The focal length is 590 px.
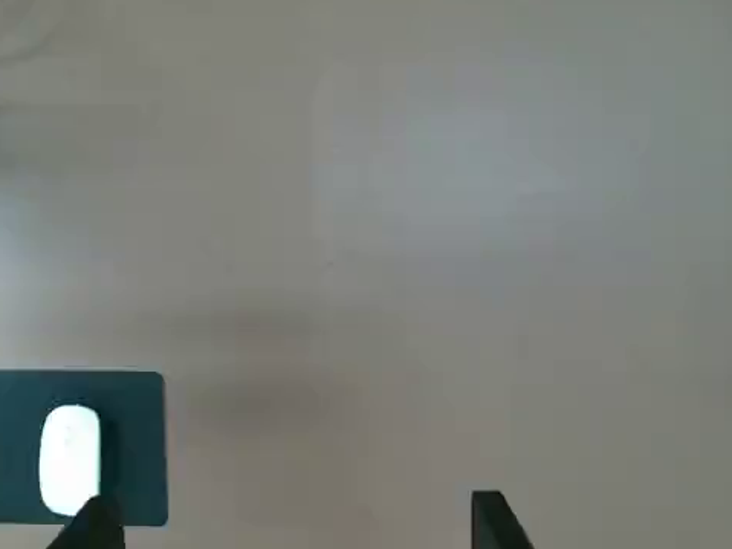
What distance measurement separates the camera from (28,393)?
0.603 metres

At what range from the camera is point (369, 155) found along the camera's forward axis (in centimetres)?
60.3

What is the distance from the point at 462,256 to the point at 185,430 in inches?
13.58

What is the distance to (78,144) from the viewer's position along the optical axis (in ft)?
1.937

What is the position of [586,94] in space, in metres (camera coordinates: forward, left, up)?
(0.604, -0.218, 0.180)

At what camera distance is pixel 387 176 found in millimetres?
606

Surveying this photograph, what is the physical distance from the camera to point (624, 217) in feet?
2.025

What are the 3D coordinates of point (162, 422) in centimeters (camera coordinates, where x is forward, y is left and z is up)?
(61.1, 21.5, -15.7)

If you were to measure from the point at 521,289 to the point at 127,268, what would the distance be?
1.339ft

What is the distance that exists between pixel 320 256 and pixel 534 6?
12.73 inches

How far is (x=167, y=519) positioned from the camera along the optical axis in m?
0.617

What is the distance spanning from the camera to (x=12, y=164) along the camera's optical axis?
0.590 m

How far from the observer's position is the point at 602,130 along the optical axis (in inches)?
23.98

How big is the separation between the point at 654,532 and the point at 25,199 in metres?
0.754

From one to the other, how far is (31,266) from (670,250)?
66.1 cm

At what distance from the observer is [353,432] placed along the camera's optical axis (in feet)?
2.049

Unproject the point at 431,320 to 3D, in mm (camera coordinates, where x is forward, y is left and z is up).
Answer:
(617, -67, -48)

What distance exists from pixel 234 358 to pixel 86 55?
340 mm
